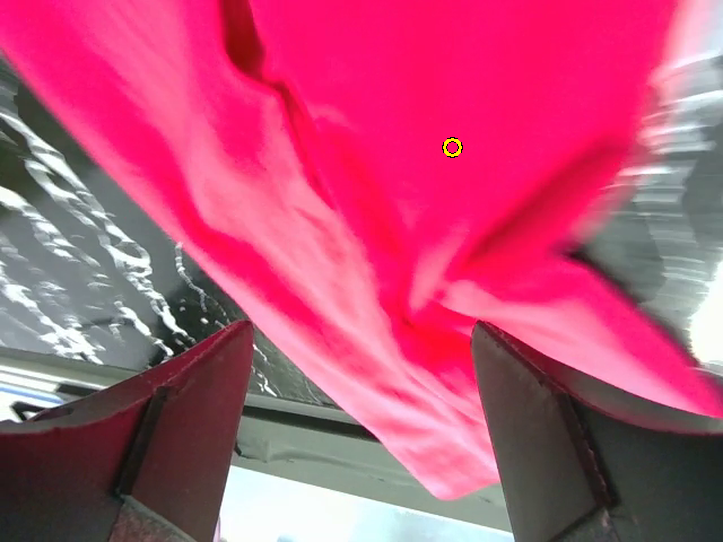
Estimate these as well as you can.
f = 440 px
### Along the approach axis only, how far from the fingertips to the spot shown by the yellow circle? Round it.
The spot shown by the yellow circle is 2 inches ahead.

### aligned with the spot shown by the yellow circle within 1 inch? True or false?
false

